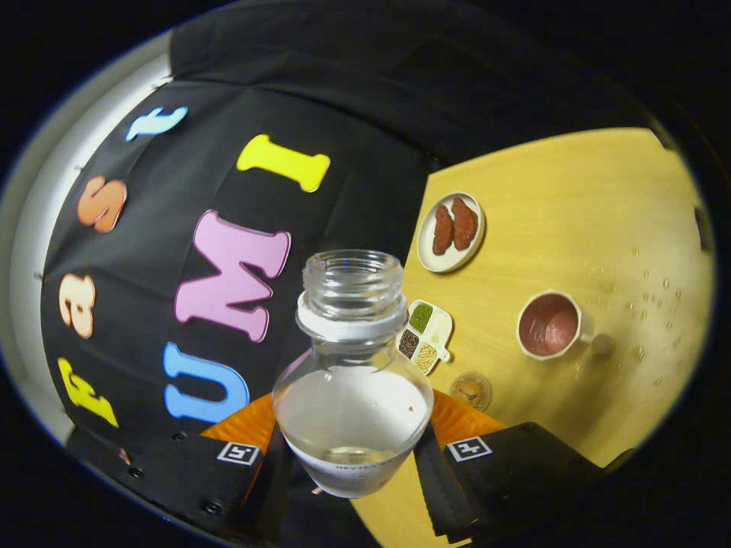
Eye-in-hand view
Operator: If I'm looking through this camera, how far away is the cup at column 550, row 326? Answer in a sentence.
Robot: The picture puts the cup at column 550, row 326 at a depth of 26.6 centimeters.
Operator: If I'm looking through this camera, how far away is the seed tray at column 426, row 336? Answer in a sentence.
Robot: The picture puts the seed tray at column 426, row 336 at a depth of 49.8 centimeters.
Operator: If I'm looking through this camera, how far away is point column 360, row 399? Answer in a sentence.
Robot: The picture puts point column 360, row 399 at a depth of 8.2 centimeters.
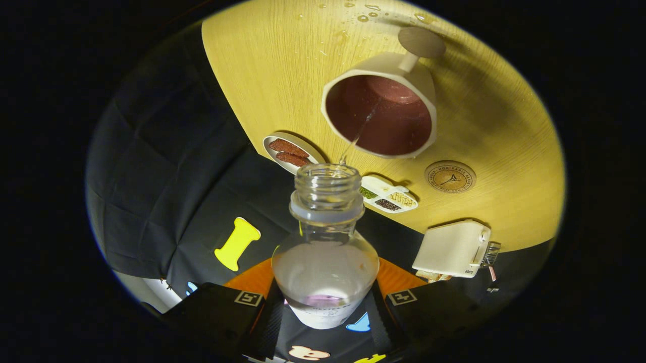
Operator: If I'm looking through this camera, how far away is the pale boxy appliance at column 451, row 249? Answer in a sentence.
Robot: The picture puts the pale boxy appliance at column 451, row 249 at a depth of 27.9 centimeters.
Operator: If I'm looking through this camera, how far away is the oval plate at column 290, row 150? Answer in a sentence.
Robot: The picture puts the oval plate at column 290, row 150 at a depth of 46.0 centimeters.
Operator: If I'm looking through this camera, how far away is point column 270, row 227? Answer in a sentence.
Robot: The picture puts point column 270, row 227 at a depth of 67.7 centimeters.
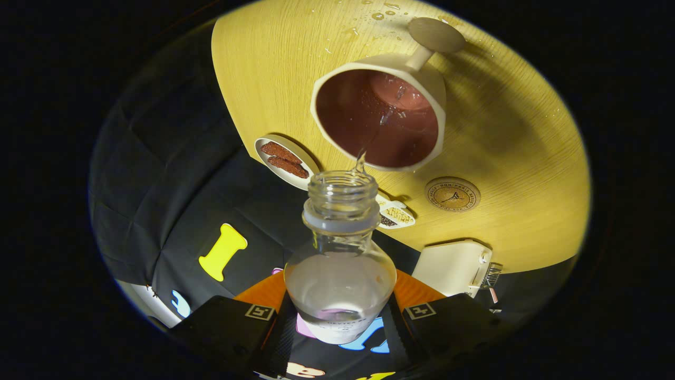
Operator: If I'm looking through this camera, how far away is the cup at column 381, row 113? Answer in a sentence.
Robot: The picture puts the cup at column 381, row 113 at a depth of 14.9 centimeters.
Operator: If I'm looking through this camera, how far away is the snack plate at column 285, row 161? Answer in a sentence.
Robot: The picture puts the snack plate at column 285, row 161 at a depth of 44.7 centimeters.
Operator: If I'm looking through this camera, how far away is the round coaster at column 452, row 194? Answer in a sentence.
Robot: The picture puts the round coaster at column 452, row 194 at a depth of 24.9 centimeters.
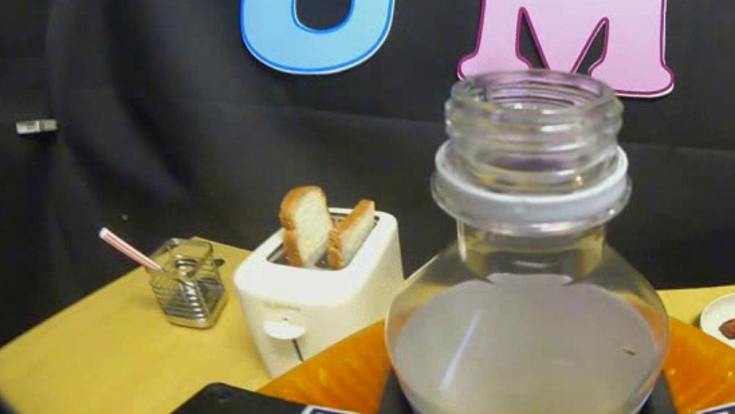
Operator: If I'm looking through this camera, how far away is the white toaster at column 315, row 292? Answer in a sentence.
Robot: The picture puts the white toaster at column 315, row 292 at a depth of 35.4 centimeters.
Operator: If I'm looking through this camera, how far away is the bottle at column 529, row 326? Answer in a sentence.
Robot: The picture puts the bottle at column 529, row 326 at a depth of 8.7 centimeters.
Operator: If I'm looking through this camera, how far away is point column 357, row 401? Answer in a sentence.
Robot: The picture puts point column 357, row 401 at a depth of 10.3 centimeters.
